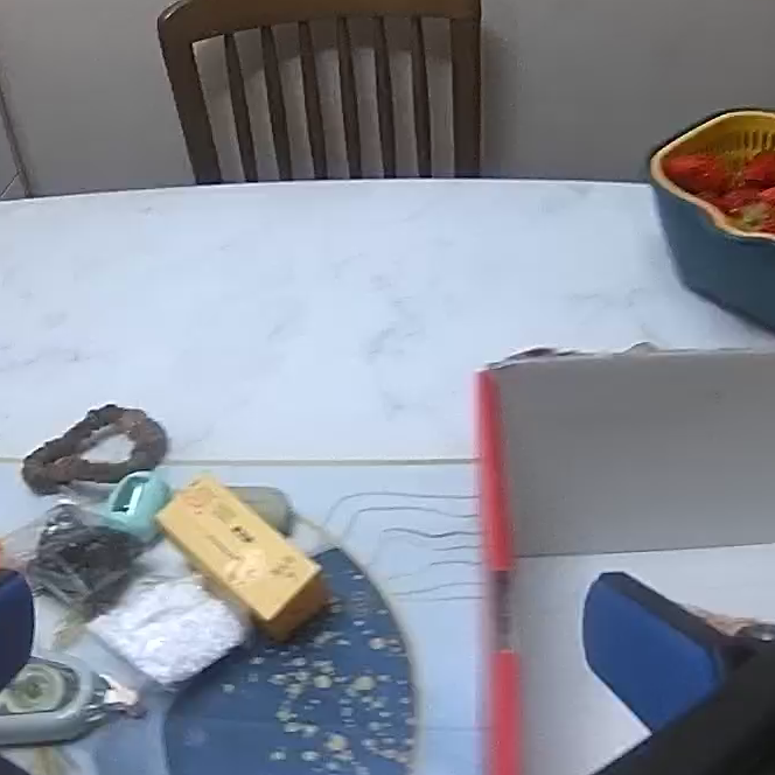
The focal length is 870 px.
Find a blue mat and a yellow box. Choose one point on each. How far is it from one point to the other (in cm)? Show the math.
Blue mat: at (309, 702), depth ≈ 33.5 cm
Yellow box: at (239, 556), depth ≈ 35.2 cm
Offset in the image plane ≈ 6.5 cm
Depth offset = 35.2 − 33.5 = 1.7 cm
Straight-line distance = √(offset in the image plane² + depth offset²) = √(6.5² + 1.7²) = 6.7 cm
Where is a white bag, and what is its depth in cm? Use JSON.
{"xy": [169, 632], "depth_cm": 34.9}
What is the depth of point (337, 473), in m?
0.434
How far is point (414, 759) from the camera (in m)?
0.310
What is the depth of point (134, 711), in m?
0.335
